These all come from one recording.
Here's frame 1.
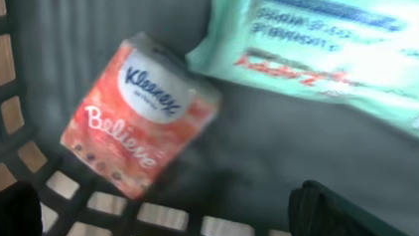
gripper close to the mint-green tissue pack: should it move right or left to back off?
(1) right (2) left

(2)

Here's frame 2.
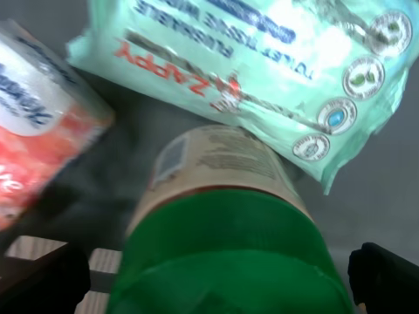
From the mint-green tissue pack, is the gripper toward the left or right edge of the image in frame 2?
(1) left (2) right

(1)

